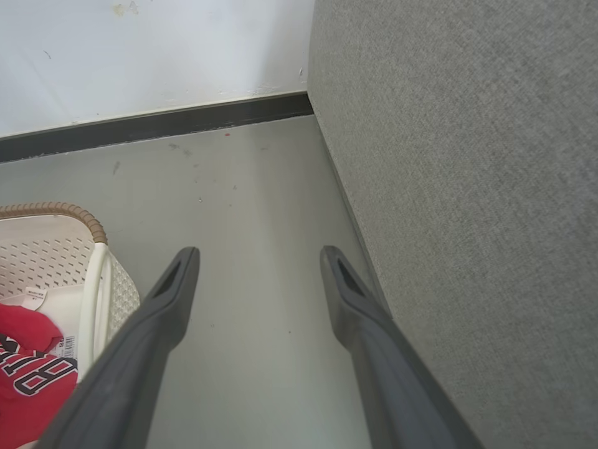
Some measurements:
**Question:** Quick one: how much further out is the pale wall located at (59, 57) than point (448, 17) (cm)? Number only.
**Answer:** 22.6

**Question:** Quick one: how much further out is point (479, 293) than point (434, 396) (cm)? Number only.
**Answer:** 10.5

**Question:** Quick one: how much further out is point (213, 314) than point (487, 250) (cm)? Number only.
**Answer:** 21.7

